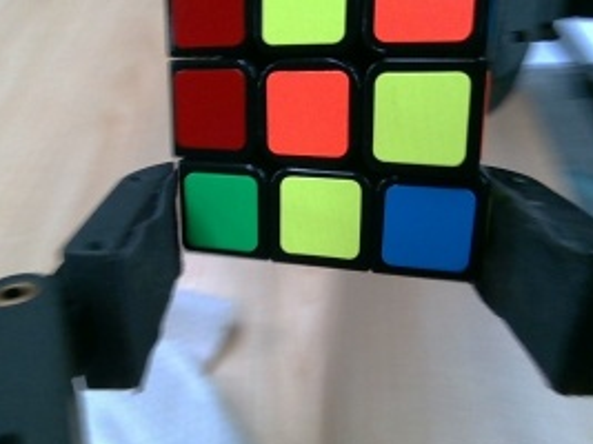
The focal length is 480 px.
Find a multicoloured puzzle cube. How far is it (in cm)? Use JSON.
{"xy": [329, 27], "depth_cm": 8.0}
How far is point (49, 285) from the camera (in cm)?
7.0
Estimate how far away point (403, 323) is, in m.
0.20
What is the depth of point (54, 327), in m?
0.06
